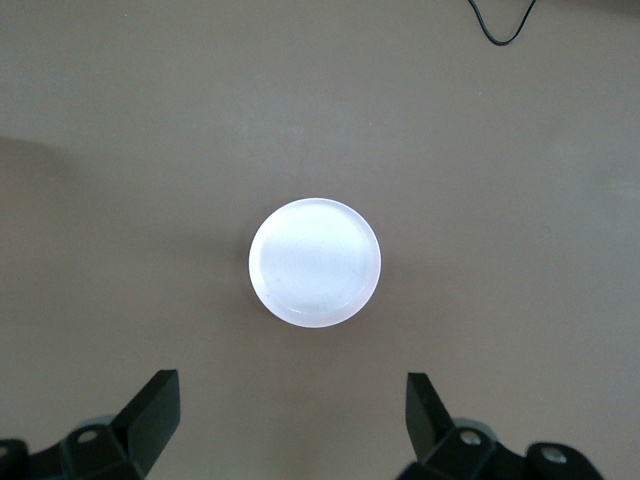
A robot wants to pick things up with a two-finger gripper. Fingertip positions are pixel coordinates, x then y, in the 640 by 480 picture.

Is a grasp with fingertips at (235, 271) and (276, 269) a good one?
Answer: Yes

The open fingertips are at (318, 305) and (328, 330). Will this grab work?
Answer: Yes

